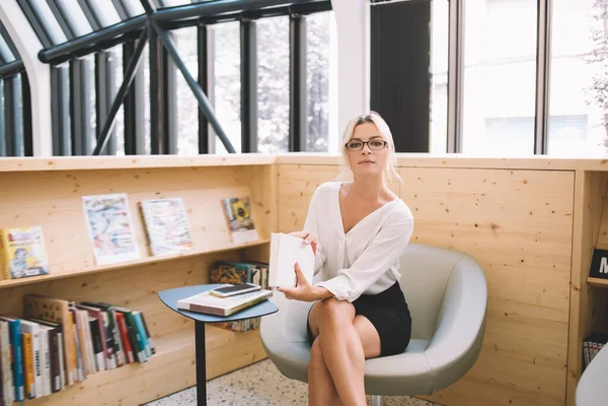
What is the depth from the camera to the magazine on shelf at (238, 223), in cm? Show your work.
Edges: (235, 197), (245, 242)
Real size across the view ≈ 30.9 cm
Size in the image = √((245 - 235)² + (242 - 197)²) = 46 px
Focal length ≈ 620 px
Depth = focal length × real size / size in the image = 620 × 30.9 / 46 = 416.5 cm
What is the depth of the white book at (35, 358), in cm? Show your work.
Edges: (28, 320), (38, 397)
Real size across the view ≈ 36.7 cm
Size in the image = √((38 - 28)² + (397 - 320)²) = 78 px
Depth = focal length × real size / size in the image = 620 × 36.7 / 78 = 291.7 cm
